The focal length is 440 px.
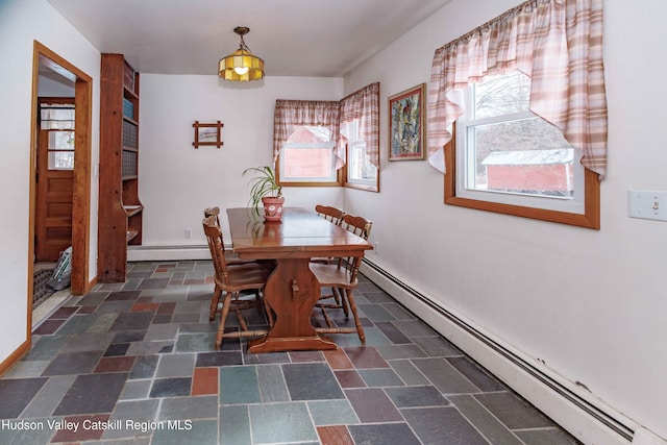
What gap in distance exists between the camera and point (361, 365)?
8.24 ft

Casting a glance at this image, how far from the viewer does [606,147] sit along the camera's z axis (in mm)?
1723

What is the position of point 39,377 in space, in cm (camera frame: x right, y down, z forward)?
(-154, 81, 231)

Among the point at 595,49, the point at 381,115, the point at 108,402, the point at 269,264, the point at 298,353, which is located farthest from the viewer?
the point at 381,115

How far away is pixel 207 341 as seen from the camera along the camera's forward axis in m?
2.84

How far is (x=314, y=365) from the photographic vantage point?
2.50 m

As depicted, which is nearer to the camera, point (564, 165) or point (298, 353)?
point (564, 165)

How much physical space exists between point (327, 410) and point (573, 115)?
165 cm

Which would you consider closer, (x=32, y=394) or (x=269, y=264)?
(x=32, y=394)

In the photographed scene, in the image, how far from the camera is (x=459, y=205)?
2895 mm

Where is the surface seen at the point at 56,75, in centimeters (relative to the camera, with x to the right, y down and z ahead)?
(-307, -163, 491)

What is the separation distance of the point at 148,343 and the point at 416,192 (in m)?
2.24

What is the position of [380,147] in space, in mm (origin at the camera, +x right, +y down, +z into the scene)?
(470, -744, 4383)

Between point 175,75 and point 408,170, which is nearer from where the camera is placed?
point 408,170

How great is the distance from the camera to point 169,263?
206 inches

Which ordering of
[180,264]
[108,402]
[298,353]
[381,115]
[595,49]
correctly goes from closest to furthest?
[595,49]
[108,402]
[298,353]
[381,115]
[180,264]

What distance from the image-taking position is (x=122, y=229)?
170 inches

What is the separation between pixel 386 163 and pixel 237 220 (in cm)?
159

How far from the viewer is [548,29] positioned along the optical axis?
1.93 metres

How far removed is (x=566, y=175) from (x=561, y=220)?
221mm

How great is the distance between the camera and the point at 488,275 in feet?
8.50

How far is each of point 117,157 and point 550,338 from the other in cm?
399

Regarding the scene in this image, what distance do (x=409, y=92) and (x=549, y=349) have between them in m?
2.33
